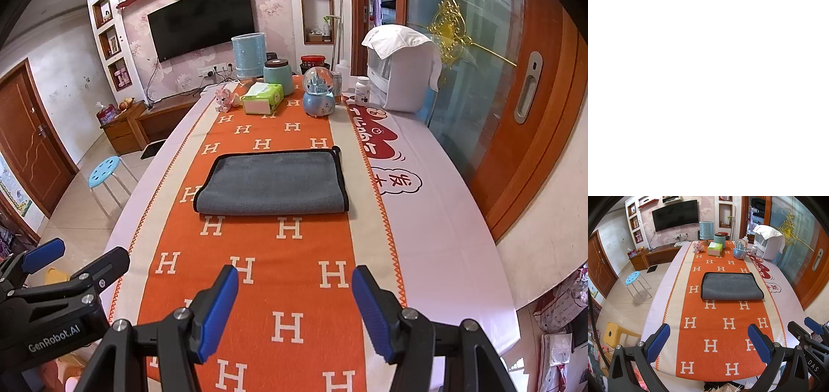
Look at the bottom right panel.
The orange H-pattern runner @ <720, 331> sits 32.0 cm from the camera.
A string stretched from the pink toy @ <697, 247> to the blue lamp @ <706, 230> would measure 21.8 cm.
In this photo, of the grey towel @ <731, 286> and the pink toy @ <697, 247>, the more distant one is the pink toy.
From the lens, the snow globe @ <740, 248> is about 57.6 cm away.
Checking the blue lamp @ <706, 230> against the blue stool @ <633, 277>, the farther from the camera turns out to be the blue stool.
